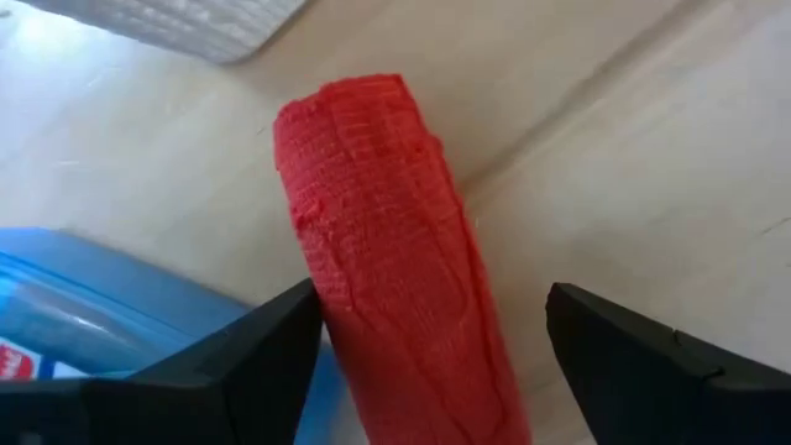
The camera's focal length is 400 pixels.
[request] fingers to the red bandage roll how far
Round it. Spell it out.
[reply] Three centimetres.
